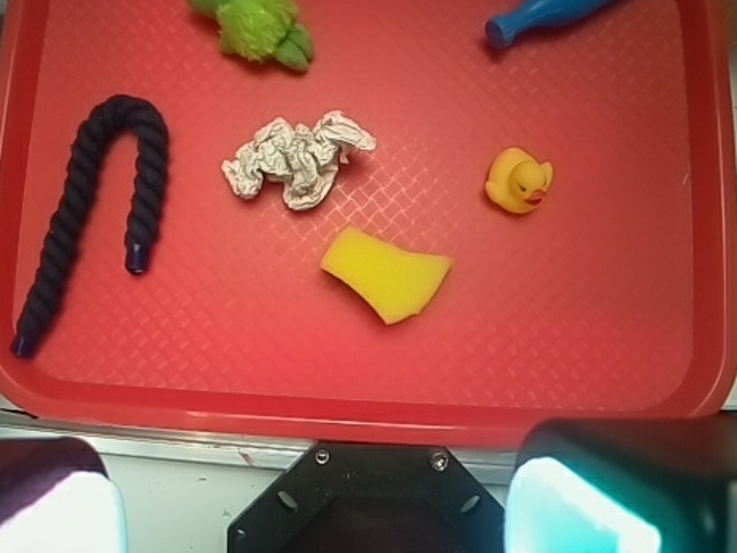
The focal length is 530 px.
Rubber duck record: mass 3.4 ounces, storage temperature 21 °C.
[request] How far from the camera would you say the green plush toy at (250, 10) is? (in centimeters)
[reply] 27.8
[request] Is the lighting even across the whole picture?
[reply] No, the bottom corners have very bright, washed-out patches while the middle is more evenly lit.
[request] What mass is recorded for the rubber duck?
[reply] 3.4 ounces
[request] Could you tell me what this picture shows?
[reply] It shows a red tray seen from above holding a few small objects, including a rubber duck, a yellow sponge-like piece, crumpled paper, a dark rope, a fuzzy green toy and a blue bottle-shaped item, with parts of a gripper at the bottom edge.
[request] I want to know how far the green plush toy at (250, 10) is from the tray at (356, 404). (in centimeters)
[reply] 22.2
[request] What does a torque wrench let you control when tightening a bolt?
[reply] How much turning force is applied
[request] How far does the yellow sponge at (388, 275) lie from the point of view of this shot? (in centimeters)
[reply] 27.4
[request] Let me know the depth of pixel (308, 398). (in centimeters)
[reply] 28.2
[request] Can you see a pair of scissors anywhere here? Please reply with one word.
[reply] No
